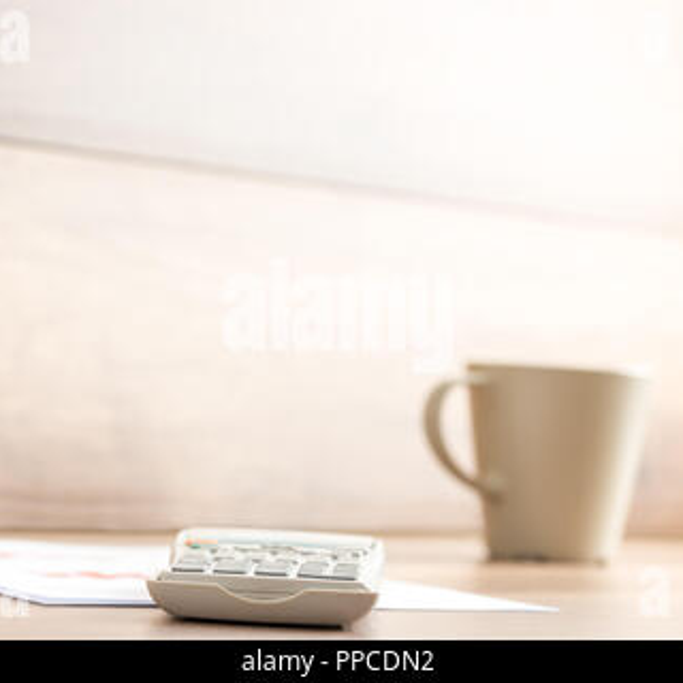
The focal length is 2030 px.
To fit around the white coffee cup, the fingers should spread 107 mm.
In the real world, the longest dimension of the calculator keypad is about 73 mm.
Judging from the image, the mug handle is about 72 mm long.
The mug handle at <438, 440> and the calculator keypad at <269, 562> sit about 352 mm from each other.
